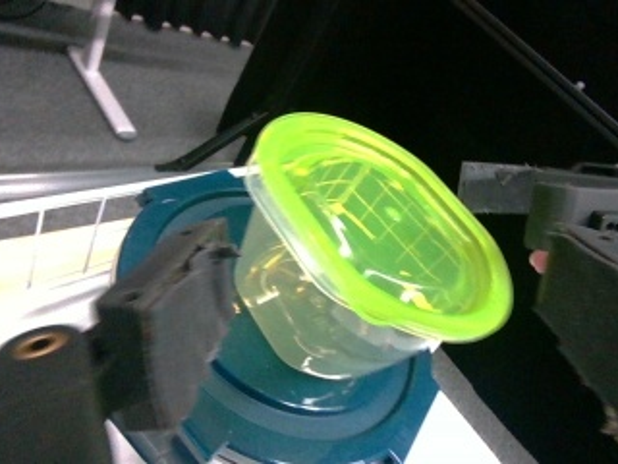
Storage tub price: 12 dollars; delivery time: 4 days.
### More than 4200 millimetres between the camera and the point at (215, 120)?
Nope

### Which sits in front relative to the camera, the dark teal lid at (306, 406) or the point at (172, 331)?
The point at (172, 331)

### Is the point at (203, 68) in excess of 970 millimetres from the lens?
Yep

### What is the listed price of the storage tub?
The storage tub is listed at 12 dollars.

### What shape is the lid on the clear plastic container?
It looks like a rounded oval or a rectangle with very rounded corners.

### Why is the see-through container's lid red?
The lid isn't red; it's bright lime green.

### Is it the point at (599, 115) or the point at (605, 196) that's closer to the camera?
The point at (605, 196)

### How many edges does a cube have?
A cube has twelve edges.

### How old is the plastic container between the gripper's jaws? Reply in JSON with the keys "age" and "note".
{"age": null, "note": "The container's age can't be told from the photo."}

